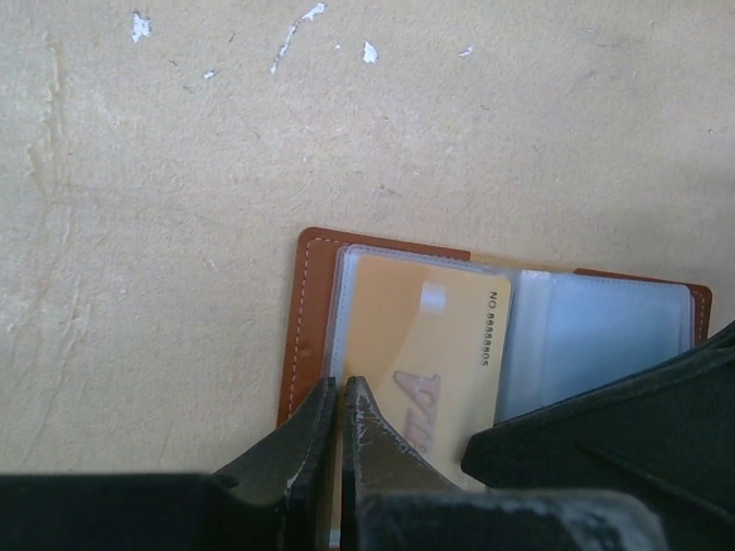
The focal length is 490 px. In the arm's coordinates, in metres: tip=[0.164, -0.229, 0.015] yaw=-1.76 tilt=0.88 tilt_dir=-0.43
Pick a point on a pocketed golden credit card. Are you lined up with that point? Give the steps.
Pocketed golden credit card: at (426, 333)
Where the gripper would land if it went straight down: (333, 383)
Offset right in the image ≈ 0.029 m
Offset up in the image ≈ 0.017 m
Image right, in the arm's axes = (cos(yaw), sin(yaw)) = (cos(-1.76), sin(-1.76)) = (-0.188, -0.982)
Image up, in the arm's axes = (-sin(yaw), cos(yaw)) = (0.982, -0.188)
Move = offset right · image right + offset up · image up = 0.029 · (-0.188, -0.982) + 0.017 · (0.982, -0.188) = (0.011, -0.032) m
Target = tip + move = (0.164, -0.229) + (0.011, -0.032) = (0.175, -0.261) m
Distance to move = √(0.011² + (-0.032)²) = 0.034 m
Lined up (within 0.02 m)? 0.034 ≥ 0.02, so no
